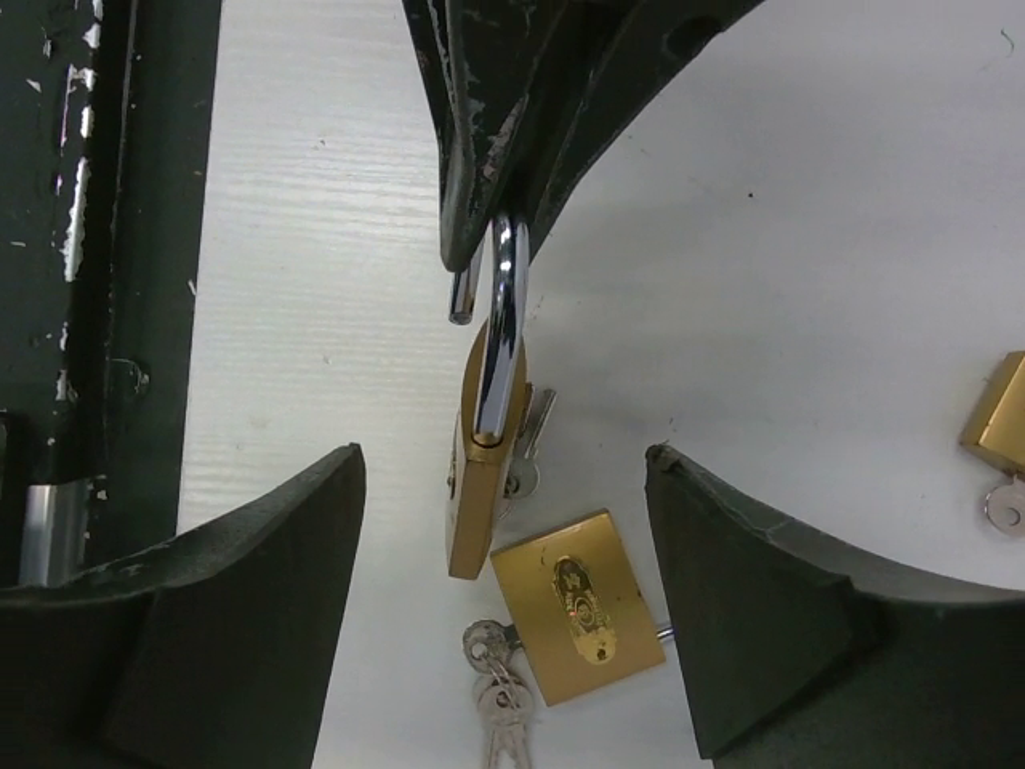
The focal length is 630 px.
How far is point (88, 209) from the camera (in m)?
0.238
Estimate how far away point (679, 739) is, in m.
0.226
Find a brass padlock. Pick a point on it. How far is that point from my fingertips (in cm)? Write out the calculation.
Where the fingertips would meet: pixel (504, 457), depth ≈ 14.9 cm
Brass padlock: pixel (582, 617), depth ≈ 21.3 cm
Forward = object depth − fingertip depth = 21.3 − 14.9 = 6.4 cm
Right of the fingertips ≈ 2.6 cm
Down from the fingertips ≈ 6.2 cm
Total distance = √(forward² + right² + down²) = √(6.4² + 2.6² + 6.2²) = 9.3 cm
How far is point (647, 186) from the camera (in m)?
0.237
